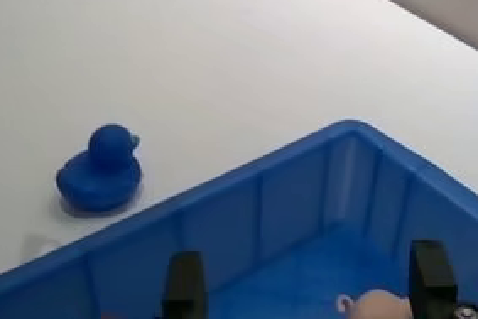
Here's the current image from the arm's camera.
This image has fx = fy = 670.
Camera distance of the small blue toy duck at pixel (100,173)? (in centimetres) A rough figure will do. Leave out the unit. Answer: 40
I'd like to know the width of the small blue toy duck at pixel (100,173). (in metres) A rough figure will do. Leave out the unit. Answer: 0.06
